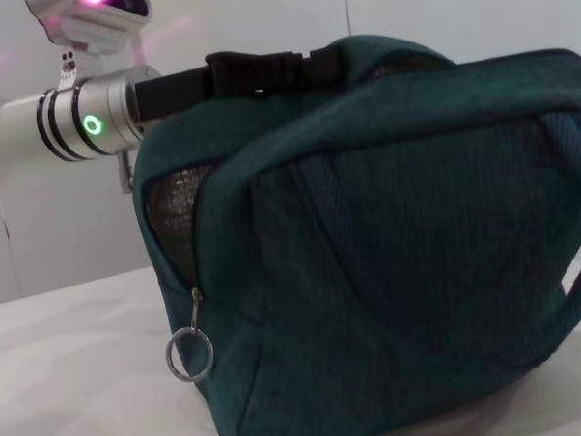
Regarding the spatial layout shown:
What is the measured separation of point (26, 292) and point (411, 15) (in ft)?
3.476

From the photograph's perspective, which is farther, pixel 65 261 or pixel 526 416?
pixel 65 261

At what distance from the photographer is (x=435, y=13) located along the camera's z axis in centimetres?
60.4

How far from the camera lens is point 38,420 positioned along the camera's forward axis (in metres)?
0.406

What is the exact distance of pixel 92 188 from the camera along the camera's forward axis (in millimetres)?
1340

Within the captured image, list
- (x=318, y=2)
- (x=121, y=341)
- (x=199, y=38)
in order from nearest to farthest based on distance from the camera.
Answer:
(x=121, y=341) < (x=318, y=2) < (x=199, y=38)

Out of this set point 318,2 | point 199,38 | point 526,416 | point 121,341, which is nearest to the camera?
point 526,416

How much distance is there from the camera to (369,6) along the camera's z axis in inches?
26.79

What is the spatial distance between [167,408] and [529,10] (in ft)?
1.597

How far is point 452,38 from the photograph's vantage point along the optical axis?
597mm

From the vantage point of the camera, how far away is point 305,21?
78.7cm

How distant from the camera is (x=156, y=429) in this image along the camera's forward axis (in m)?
0.369

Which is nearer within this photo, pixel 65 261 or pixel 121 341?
pixel 121 341

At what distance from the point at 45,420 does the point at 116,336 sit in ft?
0.452

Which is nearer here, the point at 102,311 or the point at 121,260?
the point at 102,311

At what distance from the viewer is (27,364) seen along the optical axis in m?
0.503

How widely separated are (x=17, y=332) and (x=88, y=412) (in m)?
0.225

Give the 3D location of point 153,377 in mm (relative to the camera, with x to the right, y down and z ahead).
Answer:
(-103, 120, 445)

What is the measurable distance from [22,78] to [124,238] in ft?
1.329

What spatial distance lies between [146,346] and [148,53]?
899 mm

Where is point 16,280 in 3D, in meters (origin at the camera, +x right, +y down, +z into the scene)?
(-0.597, 0.136, 1.302)

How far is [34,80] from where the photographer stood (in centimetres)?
127.4

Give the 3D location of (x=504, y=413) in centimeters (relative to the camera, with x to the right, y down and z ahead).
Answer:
(12.0, 11.0, 32.8)
